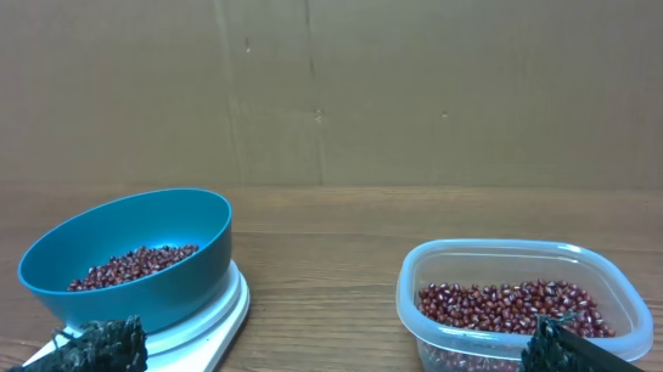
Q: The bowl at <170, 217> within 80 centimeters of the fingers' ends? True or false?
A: true
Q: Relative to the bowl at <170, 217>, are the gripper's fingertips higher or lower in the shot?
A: lower
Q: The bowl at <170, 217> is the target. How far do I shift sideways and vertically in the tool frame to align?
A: 17.9 centimeters to the left and 12.0 centimeters down
